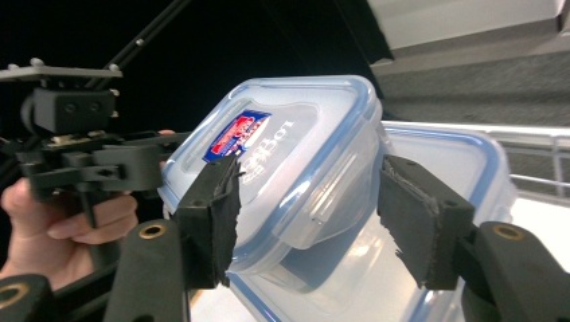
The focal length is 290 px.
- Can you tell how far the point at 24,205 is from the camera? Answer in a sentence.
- The range from the camera to the point at 24,205 is 19.4 centimeters.
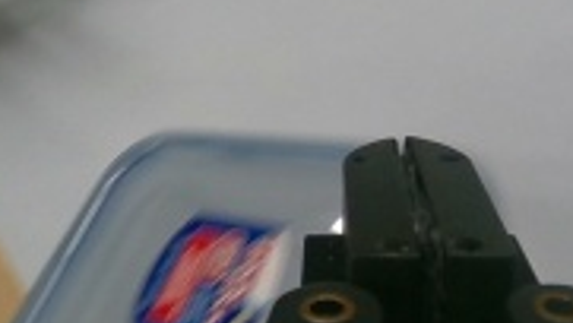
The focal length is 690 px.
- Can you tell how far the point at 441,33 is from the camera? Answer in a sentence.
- The range from the camera to the point at 441,33 is 26.2 centimeters.
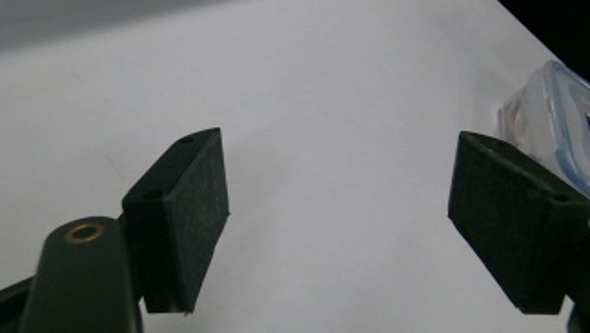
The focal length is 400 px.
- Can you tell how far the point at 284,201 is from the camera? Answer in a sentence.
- The range from the camera to the point at 284,201 is 18.3 centimeters.
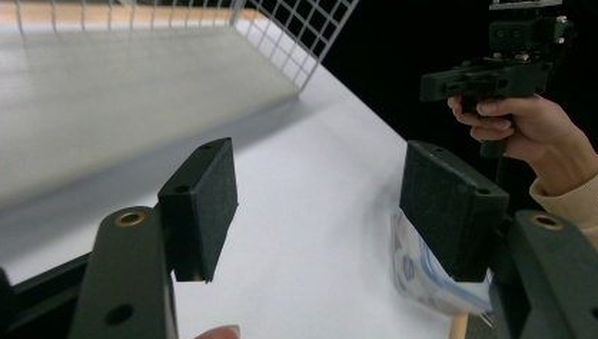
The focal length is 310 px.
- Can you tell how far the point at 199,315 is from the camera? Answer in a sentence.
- The range from the camera to the point at 199,315 is 20.8 centimeters.
